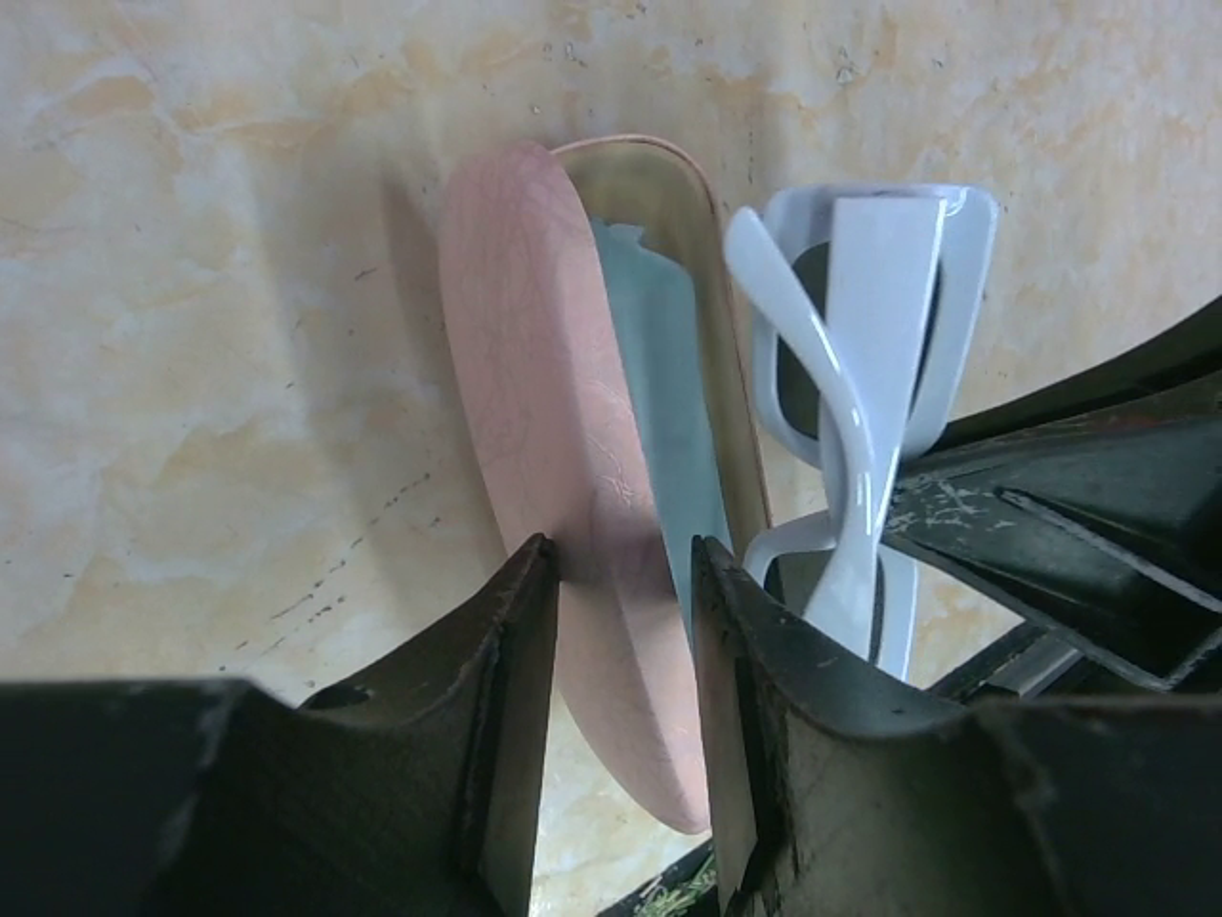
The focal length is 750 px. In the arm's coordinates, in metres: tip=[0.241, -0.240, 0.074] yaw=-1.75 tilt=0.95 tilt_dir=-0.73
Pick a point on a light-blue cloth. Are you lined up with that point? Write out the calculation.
Light-blue cloth: at (652, 295)
Going straight down, the gripper lands at: (625, 555)
Offset right in the image ~ 0.029 m
Offset up in the image ~ 0.055 m
Image right, in the arm's axes = (cos(yaw), sin(yaw)) = (cos(-1.75), sin(-1.75)) = (-0.178, -0.984)
Image up, in the arm's axes = (-sin(yaw), cos(yaw)) = (0.984, -0.178)
Move = offset right * image right + offset up * image up = 0.029 * (-0.178, -0.984) + 0.055 * (0.984, -0.178) = (0.049, -0.038) m
Target = tip + move = (0.241, -0.240) + (0.049, -0.038) = (0.290, -0.278) m
Length of the move = sqrt(0.049**2 + (-0.038)**2) = 0.062 m
Lined up (within 0.02 m)? 0.062 >= 0.02, so no
